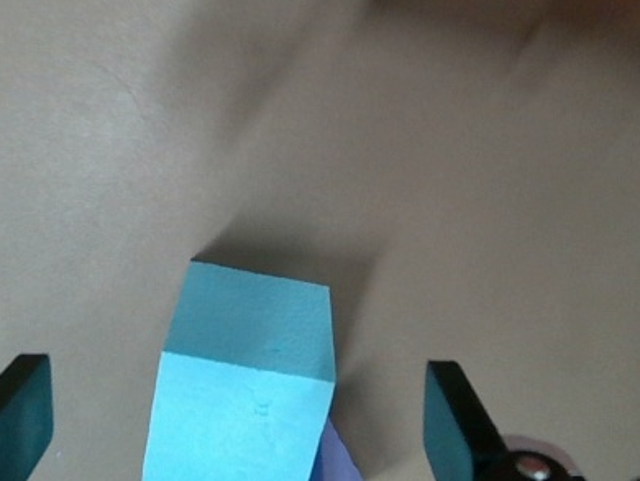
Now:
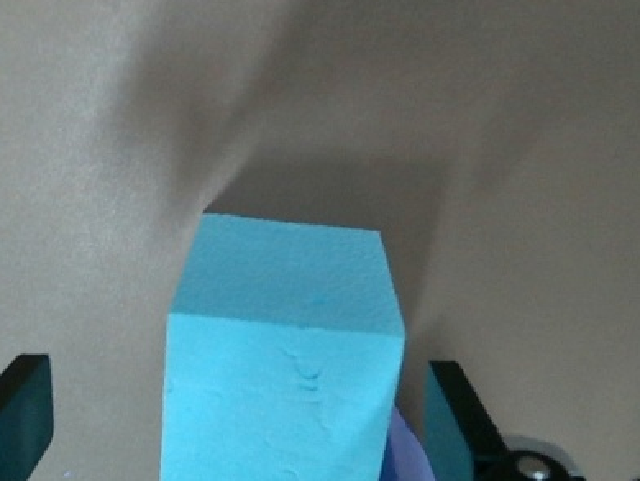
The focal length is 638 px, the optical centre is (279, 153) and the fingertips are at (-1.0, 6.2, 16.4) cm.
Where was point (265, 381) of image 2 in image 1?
[229, 405]
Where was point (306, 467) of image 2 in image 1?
[254, 470]
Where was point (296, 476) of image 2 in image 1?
[246, 476]
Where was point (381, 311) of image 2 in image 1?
[320, 359]
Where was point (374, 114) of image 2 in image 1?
[331, 198]
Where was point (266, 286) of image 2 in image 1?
[236, 332]
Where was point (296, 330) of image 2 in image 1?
[255, 371]
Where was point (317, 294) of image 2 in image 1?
[274, 342]
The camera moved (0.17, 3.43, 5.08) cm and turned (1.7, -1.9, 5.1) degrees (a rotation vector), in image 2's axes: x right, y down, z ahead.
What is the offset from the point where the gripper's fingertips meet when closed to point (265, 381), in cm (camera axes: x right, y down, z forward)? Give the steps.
Same point in image 1: (229, 405)
Lens distortion: small
Corrected for the turn = (229, 405) rotated by (-1.7, 1.9, -5.1) degrees = (273, 429)
Disparity in y = 429 - 381 = 48 px
Pixels from centre = 429 - 153 = 276 px
Depth = (focal length * move down - pixels from centre * move ahead) / disparity = (638 * 3.43 - 276 * 5.08) / 48 = (2188.34 - 1402.08) / 48 = 786.26 / 48 = 16.4 cm
Right of the camera = (x - centre x) * depth / focal length = (265 - 279) * 16.4 / 638 = -0.4 cm
Down from the camera = (y - centre y) * depth / focal length = (381 - 153) * 16.4 / 638 = 5.9 cm
From the fingertips = (right, down, depth) - fingertips = (-0.4, 5.9, 16.4) - (-1.0, 6.2, 16.4) = (0.6, -0.3, 0.0) cm
Is that point where the fingertips would close? yes
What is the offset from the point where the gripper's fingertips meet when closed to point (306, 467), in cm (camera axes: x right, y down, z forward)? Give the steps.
Same point in image 1: (254, 470)
Lens distortion: small, but the parallax is too slight for a reliable depth
Estimated depth ~ 16.4 cm
Right of the camera = (x - centre x) * depth / focal length = (306 - 279) * 16.4 / 638 = 0.7 cm
Down from the camera = (y - centre y) * depth / focal length = (467 - 153) * 16.4 / 638 = 8.1 cm
From the fingertips = (right, down, depth) - fingertips = (0.7, 8.1, 16.4) - (-1.0, 6.2, 16.4) = (1.7, 1.9, 0.0) cm
Is that point where the fingertips would close? no
